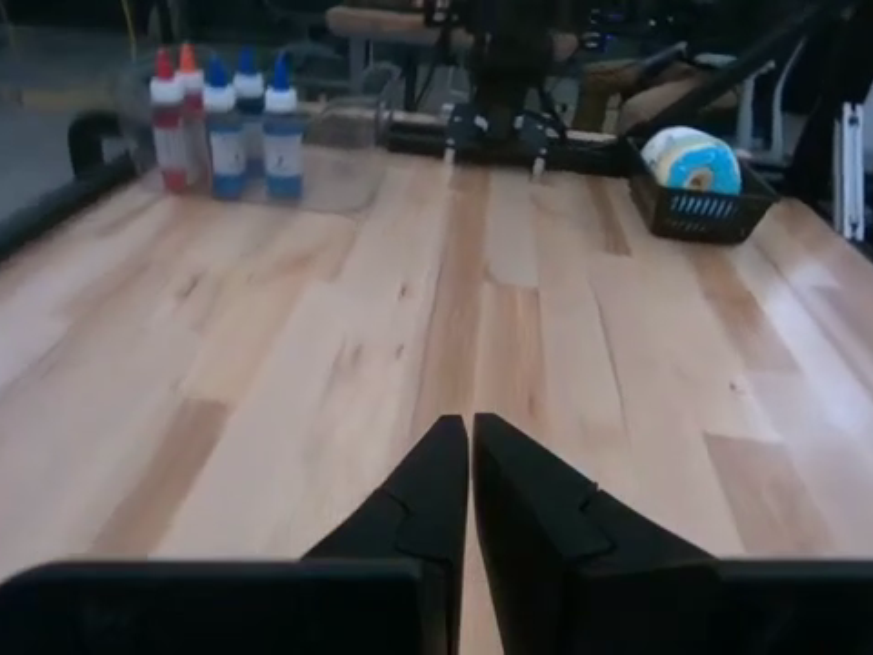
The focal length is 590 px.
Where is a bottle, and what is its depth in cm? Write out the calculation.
Pixel: (224, 119)
Edge pixels: (219, 58), (231, 199)
Size in the image = sqrt((231 - 219)^2 + (199 - 58)^2) = 142 px
Real size ≈ 12.6 cm
Distance from the camera = focal length * real size / size in the image = 590 * 12.6 / 142 = 52.4 cm
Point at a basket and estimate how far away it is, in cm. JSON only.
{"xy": [704, 217], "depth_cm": 54.7}
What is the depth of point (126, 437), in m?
0.305
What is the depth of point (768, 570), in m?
0.035
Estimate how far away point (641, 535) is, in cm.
6.2
